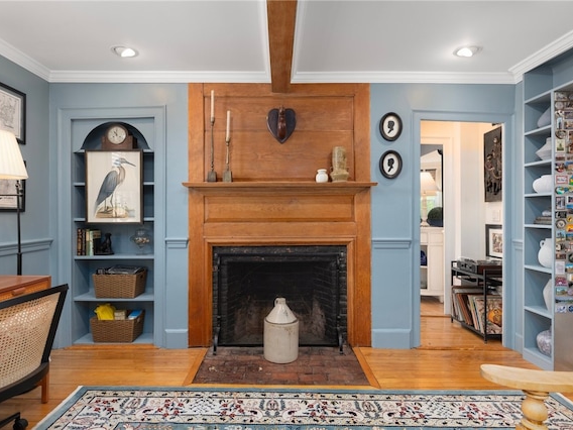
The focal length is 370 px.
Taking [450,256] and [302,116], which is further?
[450,256]

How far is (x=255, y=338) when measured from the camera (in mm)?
3280

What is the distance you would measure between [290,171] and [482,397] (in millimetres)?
2168

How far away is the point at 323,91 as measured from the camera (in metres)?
3.23

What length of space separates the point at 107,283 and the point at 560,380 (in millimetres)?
3172

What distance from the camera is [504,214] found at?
131 inches

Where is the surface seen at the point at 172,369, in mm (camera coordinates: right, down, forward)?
(-868, 1172, 2773)

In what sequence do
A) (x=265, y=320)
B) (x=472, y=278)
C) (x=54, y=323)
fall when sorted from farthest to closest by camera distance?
(x=472, y=278), (x=265, y=320), (x=54, y=323)

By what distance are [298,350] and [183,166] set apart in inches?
73.1

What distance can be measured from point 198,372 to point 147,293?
104cm

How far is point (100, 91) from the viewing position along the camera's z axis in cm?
321

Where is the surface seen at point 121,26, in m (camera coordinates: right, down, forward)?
(-1.08, -1.24, 2.40)

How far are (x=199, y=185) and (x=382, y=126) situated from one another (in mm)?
1660

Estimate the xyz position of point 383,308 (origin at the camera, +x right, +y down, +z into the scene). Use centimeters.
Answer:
(85, 82, 325)

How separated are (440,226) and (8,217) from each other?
14.6 ft

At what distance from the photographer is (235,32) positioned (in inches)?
98.0

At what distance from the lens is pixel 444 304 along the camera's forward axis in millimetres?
4371

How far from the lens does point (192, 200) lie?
320 centimetres

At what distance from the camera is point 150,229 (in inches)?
136

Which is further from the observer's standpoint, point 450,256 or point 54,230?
point 450,256

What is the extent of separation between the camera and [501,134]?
350 cm

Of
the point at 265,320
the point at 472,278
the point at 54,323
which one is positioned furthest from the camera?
the point at 472,278

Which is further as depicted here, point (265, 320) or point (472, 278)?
point (472, 278)
